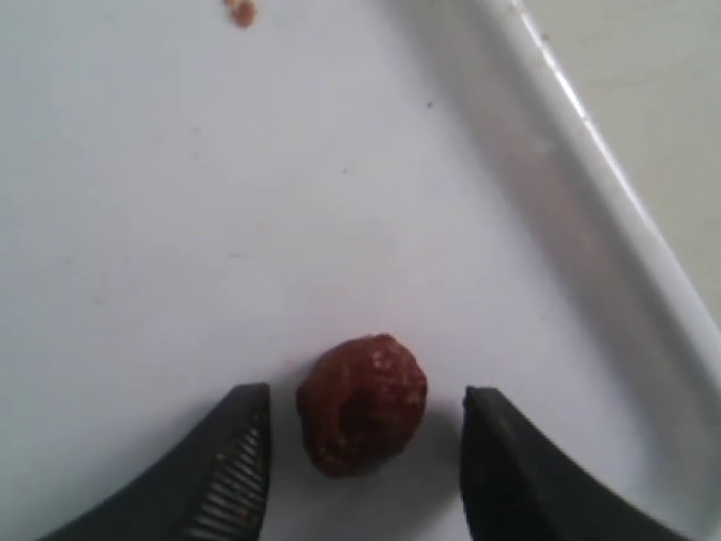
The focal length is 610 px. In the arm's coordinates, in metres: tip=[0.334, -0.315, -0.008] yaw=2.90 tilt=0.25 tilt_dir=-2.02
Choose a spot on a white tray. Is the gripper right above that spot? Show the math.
White tray: at (211, 200)
Going straight down, the gripper lands at: (373, 430)
Offset right in the image ≈ -0.032 m
Offset up in the image ≈ 0.045 m
Image right, in the arm's axes = (cos(yaw), sin(yaw)) = (cos(2.90), sin(2.90)) = (-0.971, 0.239)
Image up, in the arm's axes = (-sin(yaw), cos(yaw)) = (-0.239, -0.971)
Move = offset right × image right + offset up × image up = -0.032 × (-0.971, 0.239) + 0.045 × (-0.239, -0.971) = (0.020, -0.051) m
Target = tip + move = (0.334, -0.315) + (0.020, -0.051) = (0.354, -0.366) m
Length of the move = √(0.020² + (-0.051)²) = 0.055 m
Lined up (within 0.02 m)? 0.055 ≥ 0.02, so no
